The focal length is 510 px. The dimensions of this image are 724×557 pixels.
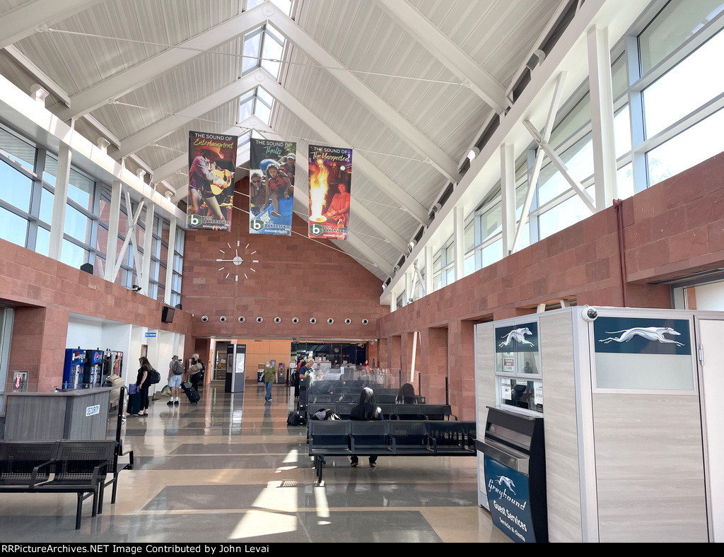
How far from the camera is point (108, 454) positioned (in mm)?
5332

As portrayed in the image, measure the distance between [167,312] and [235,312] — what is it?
5.67 metres

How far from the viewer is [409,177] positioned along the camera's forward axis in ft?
53.0

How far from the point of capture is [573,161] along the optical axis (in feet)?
28.9

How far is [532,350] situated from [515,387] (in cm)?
61

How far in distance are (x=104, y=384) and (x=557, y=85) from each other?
1100cm

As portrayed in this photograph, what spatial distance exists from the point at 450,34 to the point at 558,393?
8.14m

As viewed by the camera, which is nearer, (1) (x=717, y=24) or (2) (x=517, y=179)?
(1) (x=717, y=24)

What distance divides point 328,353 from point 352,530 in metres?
28.8

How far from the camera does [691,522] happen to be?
3828mm

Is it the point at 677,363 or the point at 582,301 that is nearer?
the point at 677,363

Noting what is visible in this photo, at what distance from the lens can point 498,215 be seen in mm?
12930

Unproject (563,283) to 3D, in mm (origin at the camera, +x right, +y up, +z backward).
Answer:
(2945, -67, -7449)

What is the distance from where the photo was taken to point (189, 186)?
1392 centimetres

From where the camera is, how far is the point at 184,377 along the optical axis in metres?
23.3

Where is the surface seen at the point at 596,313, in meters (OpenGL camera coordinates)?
(1.81, -0.27, -3.92)

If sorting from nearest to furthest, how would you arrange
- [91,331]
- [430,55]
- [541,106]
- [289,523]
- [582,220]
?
[289,523] < [582,220] < [541,106] < [430,55] < [91,331]

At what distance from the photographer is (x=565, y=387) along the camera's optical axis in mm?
4051

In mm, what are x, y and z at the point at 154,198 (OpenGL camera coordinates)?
(-8431, 3232, -20672)

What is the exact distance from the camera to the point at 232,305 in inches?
1069

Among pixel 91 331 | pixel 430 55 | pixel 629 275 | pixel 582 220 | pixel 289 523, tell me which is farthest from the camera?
pixel 91 331

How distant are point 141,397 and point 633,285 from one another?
1276cm
